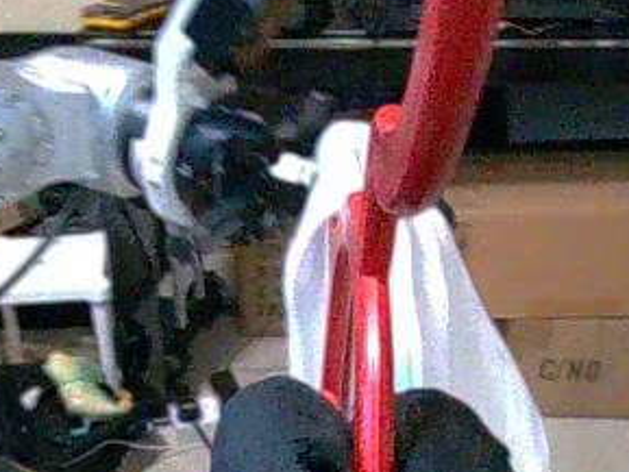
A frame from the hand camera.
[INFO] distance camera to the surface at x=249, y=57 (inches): 15.1
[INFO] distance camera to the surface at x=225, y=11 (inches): 14.0
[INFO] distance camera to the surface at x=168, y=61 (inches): 14.3
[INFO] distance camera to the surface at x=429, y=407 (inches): 3.3
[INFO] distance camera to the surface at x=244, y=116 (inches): 14.7
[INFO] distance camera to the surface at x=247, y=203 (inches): 14.6
